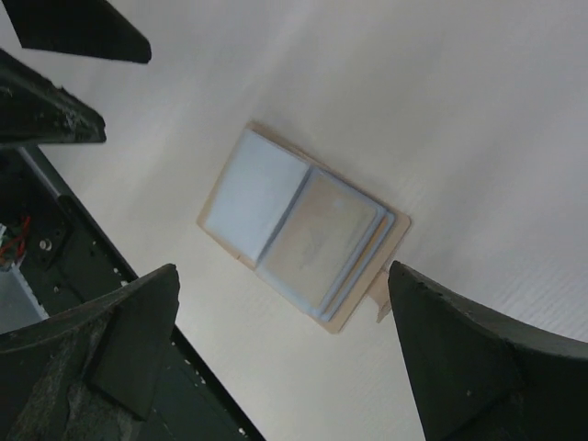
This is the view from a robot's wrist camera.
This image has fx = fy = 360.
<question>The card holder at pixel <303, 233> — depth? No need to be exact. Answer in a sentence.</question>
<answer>The camera is separated from the card holder at pixel <303, 233> by 27 cm.</answer>
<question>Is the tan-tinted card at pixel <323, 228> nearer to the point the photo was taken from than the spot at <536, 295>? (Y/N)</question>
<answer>N</answer>
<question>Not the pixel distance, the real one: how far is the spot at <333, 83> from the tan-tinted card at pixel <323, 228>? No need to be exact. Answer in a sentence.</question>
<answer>Going straight from the spot at <333, 83> to the tan-tinted card at pixel <323, 228> covers 11 cm.</answer>
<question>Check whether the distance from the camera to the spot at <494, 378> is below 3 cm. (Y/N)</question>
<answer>N</answer>
